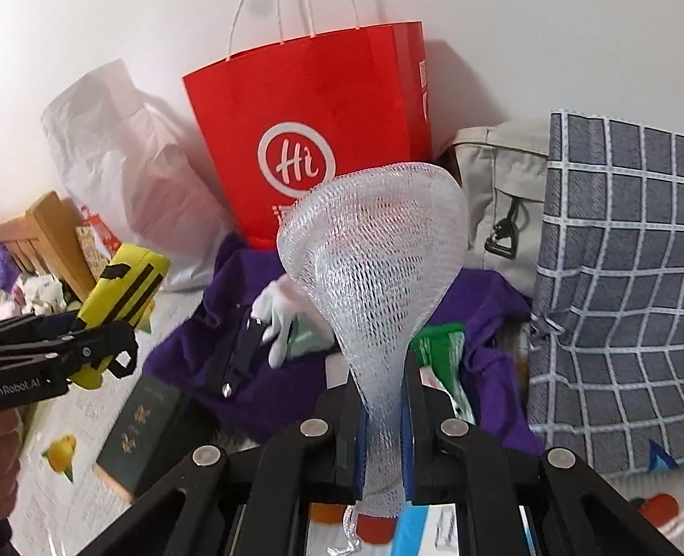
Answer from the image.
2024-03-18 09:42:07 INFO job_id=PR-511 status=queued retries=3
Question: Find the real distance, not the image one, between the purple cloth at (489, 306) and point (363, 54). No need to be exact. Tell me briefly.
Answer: Estimated: 0.25 m.

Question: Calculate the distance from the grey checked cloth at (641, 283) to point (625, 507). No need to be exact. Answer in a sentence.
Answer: The distance is about 0.27 m.

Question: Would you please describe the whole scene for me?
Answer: A black gripper holds a silvery mesh item in front of a cluttered surface against a pale wall. Behind it are a red paper bag, a white plastic bag, a purple cloth and a beige bag, with a grey fabric item on the right. Another black gripper on the left holds a yellow object with black stripes.

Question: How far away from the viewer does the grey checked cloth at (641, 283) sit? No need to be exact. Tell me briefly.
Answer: Approximately 0.22 m.

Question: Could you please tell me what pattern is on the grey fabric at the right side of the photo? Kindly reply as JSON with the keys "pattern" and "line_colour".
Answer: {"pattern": "checked grid", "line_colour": "white"}

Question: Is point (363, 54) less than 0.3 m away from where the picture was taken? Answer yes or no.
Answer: yes

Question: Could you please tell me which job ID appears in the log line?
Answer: The job ID in the log line is PR-511.

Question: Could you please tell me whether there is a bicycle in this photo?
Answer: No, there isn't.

